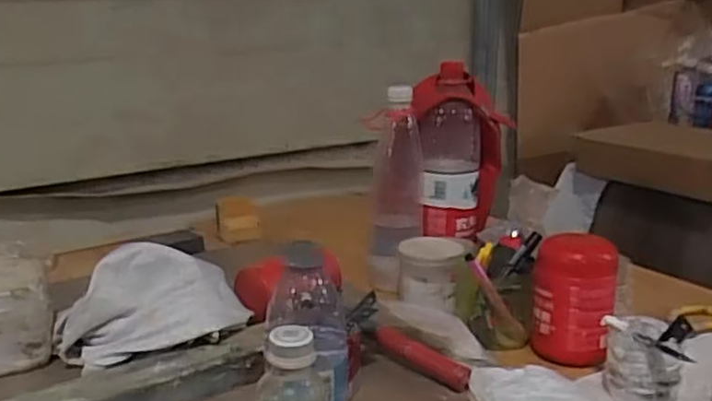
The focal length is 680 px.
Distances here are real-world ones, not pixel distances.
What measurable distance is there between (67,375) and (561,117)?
1.480 m

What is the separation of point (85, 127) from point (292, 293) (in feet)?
2.641

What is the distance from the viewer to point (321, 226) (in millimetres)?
1469

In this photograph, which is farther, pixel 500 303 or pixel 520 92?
pixel 520 92

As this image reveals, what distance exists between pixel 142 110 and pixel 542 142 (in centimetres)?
104.1

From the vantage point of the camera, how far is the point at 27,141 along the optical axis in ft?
3.815

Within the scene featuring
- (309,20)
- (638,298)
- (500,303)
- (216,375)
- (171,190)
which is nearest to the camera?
(216,375)

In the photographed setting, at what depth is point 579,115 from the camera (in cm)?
196.6

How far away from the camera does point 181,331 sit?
0.700 metres

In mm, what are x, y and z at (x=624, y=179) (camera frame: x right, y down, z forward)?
(588, -46, 1582)

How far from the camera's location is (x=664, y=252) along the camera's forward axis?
5.354 feet

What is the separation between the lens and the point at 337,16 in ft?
4.736

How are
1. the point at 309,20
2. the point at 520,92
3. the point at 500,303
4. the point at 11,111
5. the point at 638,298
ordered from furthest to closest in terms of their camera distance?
the point at 520,92, the point at 309,20, the point at 11,111, the point at 638,298, the point at 500,303

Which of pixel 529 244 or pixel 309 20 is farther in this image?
pixel 309 20

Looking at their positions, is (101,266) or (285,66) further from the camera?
(285,66)

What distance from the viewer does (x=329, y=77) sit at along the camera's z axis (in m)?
1.529

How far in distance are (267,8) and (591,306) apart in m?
0.865

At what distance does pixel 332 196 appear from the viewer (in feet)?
4.917

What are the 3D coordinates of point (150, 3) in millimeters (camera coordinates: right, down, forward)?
(-382, -366, 1247)

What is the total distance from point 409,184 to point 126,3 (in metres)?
0.603

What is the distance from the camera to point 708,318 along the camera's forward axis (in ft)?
3.051

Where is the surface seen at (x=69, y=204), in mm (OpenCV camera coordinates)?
(-510, 6, 1176)

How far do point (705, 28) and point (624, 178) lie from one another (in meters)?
0.894
